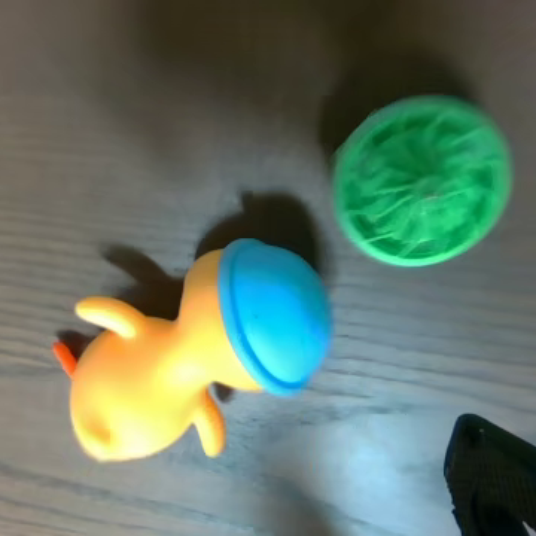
**If the image were flipped horizontally, which would be further left, the yellow-orange duck toy @ <246, 340> or the green toy @ <422, 168>? Return JSON.**
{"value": "the green toy"}

**Would packing the green toy @ <422, 168> away shrink the tally of items left of the gripper in the camera's view? Return JSON.**
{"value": "no"}

**Scanning the photo bottom row first and moving up, which gets encountered later, the yellow-orange duck toy @ <246, 340> or the green toy @ <422, 168>? Return JSON.**
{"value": "the green toy"}

**If the image were displayed upside down on a monitor, which of the green toy @ <422, 168> or the yellow-orange duck toy @ <246, 340> would a viewer see further up the screen? Return JSON.**
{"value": "the yellow-orange duck toy"}

